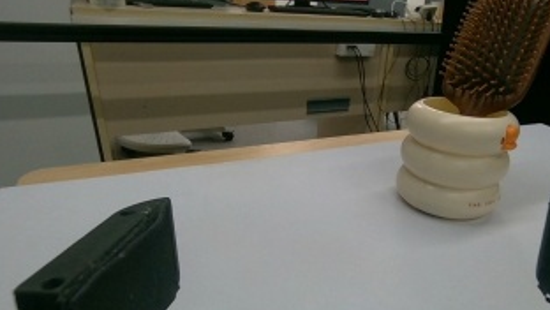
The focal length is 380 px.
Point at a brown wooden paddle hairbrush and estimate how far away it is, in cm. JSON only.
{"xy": [512, 16], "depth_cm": 34.4}
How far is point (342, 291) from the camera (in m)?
0.266
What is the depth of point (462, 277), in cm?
28.6
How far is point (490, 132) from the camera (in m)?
0.319
